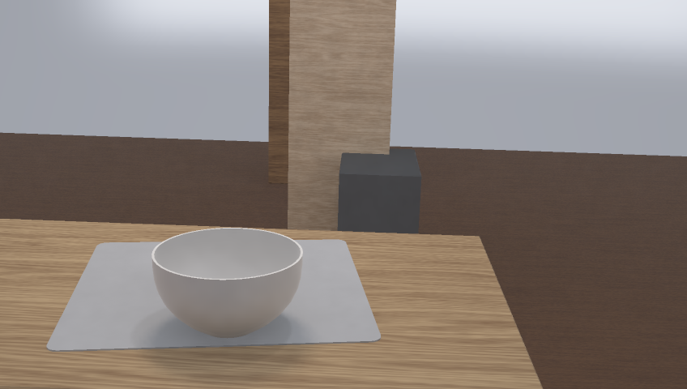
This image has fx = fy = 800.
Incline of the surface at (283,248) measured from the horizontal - 86 deg
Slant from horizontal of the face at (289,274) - 89 deg
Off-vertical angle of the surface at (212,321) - 30 deg
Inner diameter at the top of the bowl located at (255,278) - 161 millimeters
